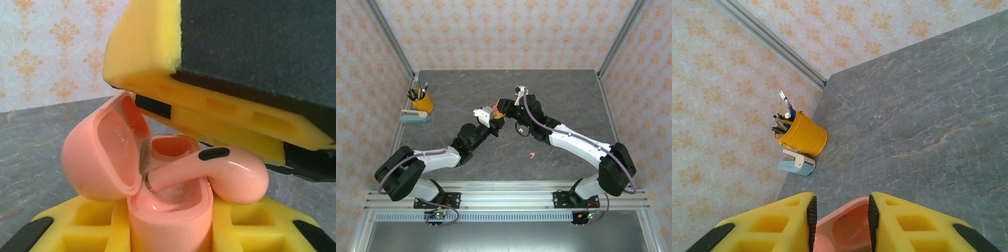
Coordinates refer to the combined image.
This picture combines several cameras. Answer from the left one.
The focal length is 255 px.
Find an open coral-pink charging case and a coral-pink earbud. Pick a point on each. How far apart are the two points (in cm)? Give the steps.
Open coral-pink charging case: at (98, 161), depth ≈ 5.1 cm
Coral-pink earbud: at (224, 171), depth ≈ 6.3 cm
Offset in the image plane ≈ 2.8 cm
Depth offset = 6.3 − 5.1 = 1.2 cm
Distance = √(offset in the image plane² + depth offset²) = √(2.8² + 1.2²) = 3.0 cm
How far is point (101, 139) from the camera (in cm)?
5.8
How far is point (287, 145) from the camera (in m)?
0.087
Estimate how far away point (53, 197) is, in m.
0.339
